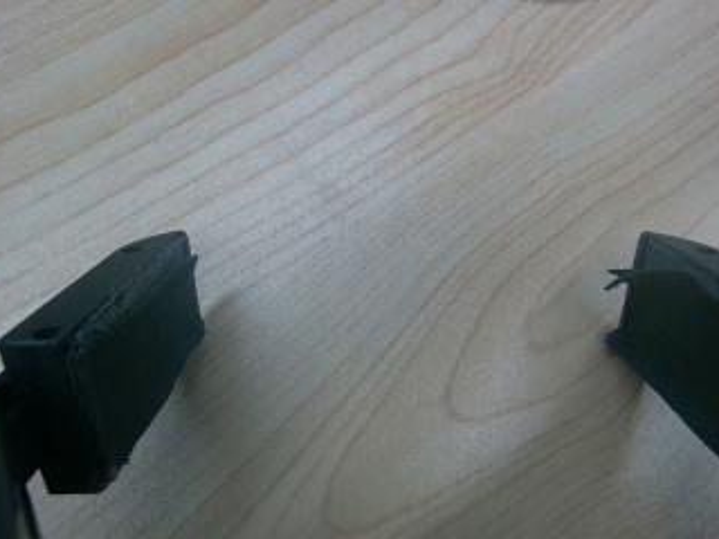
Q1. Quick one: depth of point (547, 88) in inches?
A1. approx. 4.7 inches

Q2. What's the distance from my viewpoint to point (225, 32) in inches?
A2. approx. 5.1 inches

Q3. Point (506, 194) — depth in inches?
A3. approx. 4.3 inches

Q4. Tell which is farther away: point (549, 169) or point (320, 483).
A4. point (549, 169)

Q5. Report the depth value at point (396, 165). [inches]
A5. approx. 4.5 inches

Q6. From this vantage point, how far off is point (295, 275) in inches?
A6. approx. 4.1 inches

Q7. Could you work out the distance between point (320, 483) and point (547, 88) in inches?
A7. approx. 4.1 inches

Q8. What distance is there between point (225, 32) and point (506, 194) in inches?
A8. approx. 3.4 inches

